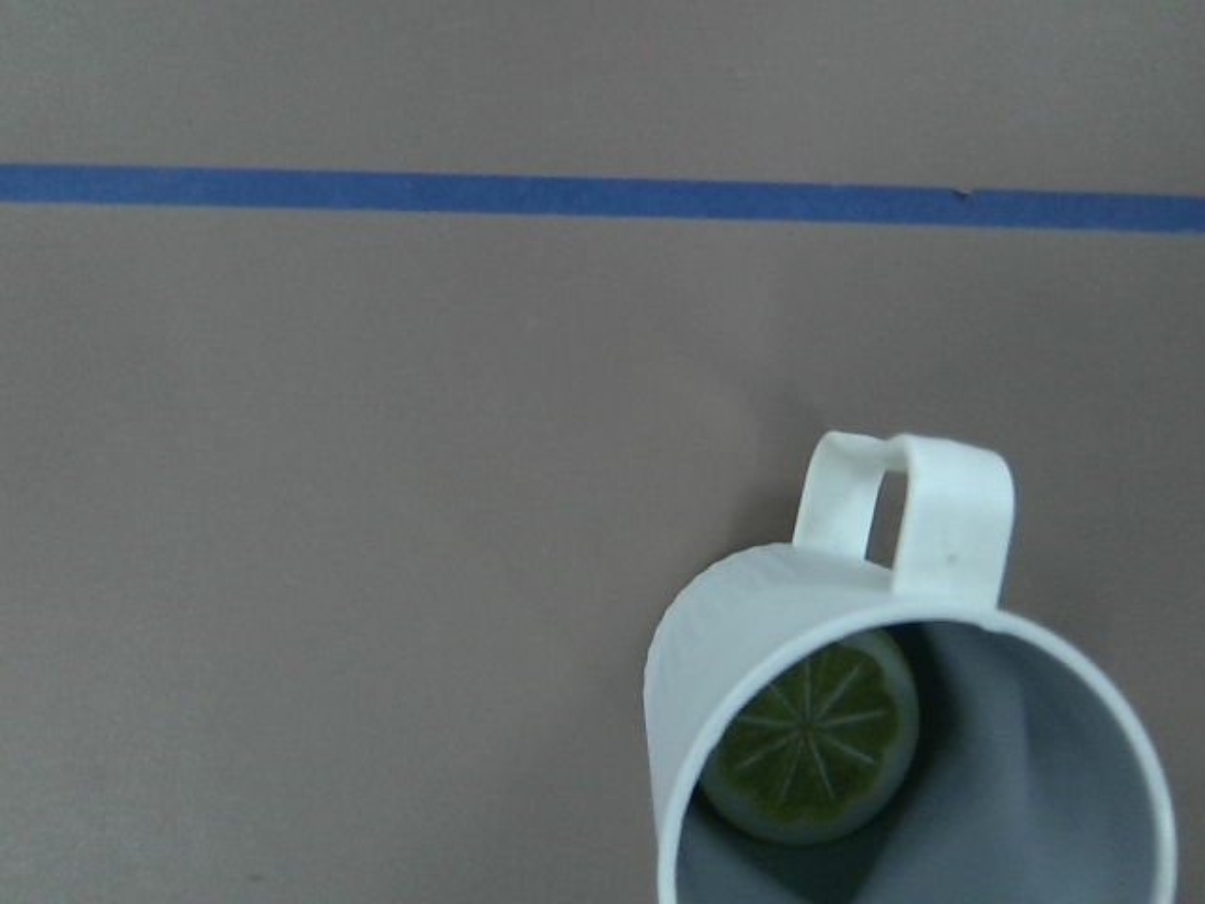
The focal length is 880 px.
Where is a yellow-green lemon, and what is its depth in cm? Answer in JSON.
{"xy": [814, 733], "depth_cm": 21.7}
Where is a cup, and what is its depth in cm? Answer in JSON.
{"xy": [944, 520], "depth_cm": 14.6}
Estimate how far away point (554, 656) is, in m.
0.23
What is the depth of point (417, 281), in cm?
22.9
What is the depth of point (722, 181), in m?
0.23
